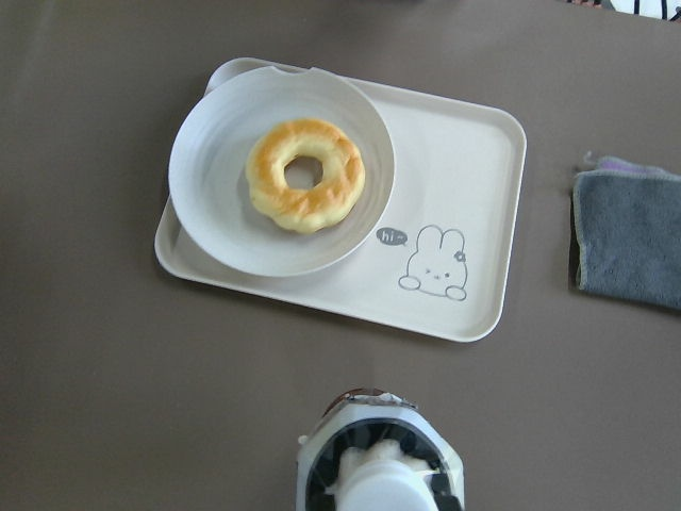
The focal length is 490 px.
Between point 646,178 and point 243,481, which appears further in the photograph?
point 646,178

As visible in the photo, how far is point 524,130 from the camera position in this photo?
46.7 cm

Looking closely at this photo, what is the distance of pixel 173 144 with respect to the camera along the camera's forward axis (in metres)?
0.467

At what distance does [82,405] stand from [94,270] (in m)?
0.114

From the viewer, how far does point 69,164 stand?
463 millimetres

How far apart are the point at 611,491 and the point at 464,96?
36.6 cm

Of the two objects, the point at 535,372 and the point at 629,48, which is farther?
the point at 629,48

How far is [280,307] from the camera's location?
1.401ft

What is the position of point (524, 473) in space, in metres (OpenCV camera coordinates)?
(0.145, 0.175, 0.391)

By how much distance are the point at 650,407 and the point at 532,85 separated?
30.9 cm

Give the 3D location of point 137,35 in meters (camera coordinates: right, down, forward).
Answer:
(-0.207, -0.222, 0.499)

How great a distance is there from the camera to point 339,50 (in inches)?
19.46

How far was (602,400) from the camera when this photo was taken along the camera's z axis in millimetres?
406

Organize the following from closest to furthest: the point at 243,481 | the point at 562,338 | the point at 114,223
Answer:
the point at 243,481 < the point at 562,338 < the point at 114,223

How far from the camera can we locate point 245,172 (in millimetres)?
432

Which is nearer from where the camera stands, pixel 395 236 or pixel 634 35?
pixel 395 236

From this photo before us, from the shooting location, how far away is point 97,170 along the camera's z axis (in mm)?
461

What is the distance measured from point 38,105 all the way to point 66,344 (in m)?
0.238

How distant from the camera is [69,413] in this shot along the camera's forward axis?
15.92 inches

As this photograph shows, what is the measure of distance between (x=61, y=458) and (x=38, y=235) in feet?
0.636

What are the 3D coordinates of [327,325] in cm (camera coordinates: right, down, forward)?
(-1.3, 6.1, 42.3)

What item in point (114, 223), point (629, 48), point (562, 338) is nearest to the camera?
point (562, 338)

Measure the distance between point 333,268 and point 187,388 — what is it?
15.8cm
